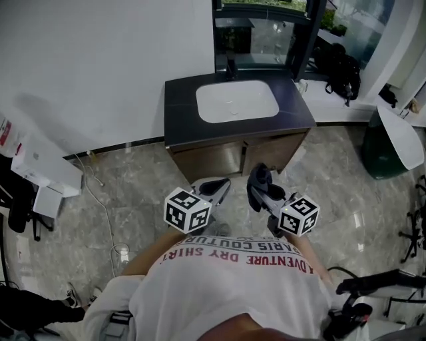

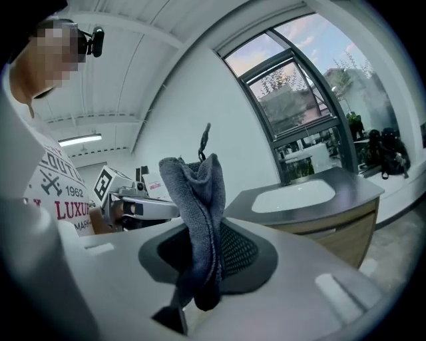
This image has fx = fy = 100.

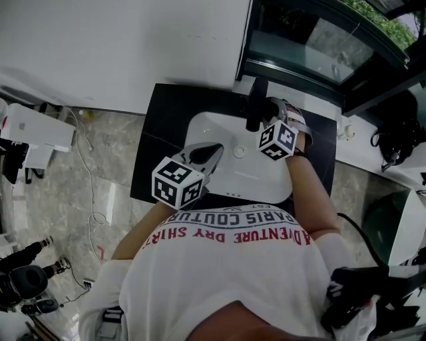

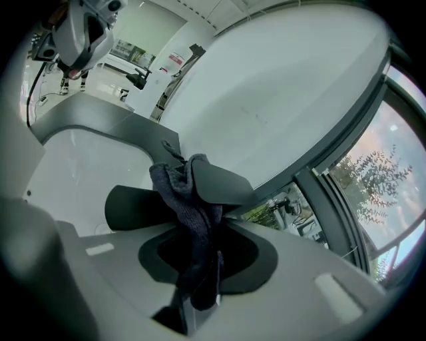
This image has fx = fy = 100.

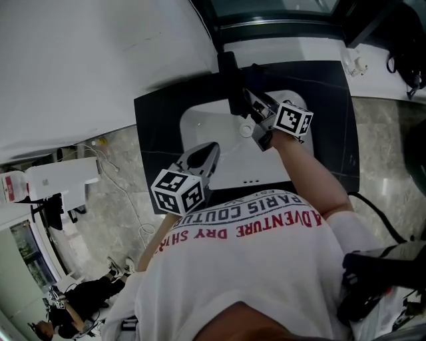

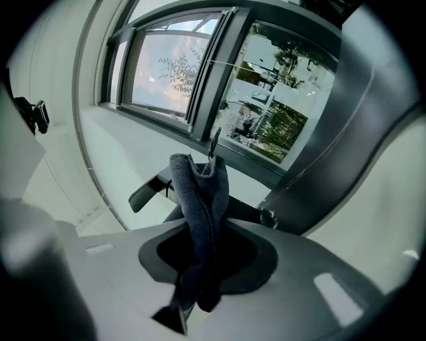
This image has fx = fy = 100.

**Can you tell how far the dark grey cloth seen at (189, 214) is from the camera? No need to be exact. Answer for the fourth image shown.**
3 in

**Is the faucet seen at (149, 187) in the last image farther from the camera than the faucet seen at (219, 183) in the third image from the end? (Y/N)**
Y

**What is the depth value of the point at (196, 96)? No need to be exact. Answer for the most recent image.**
16 in

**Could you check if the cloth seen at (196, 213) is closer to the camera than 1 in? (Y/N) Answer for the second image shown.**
N

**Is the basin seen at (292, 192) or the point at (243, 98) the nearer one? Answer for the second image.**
The basin seen at (292, 192)

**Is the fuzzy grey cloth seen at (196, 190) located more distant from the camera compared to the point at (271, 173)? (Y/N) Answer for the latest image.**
N

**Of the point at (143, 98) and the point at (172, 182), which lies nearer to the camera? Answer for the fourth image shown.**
The point at (172, 182)

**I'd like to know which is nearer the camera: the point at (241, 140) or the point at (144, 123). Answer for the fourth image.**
The point at (241, 140)

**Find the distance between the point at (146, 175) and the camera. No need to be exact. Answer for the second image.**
59 in

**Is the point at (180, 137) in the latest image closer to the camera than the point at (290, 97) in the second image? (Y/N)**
Y

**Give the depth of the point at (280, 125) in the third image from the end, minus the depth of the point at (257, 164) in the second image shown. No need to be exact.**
-26 in

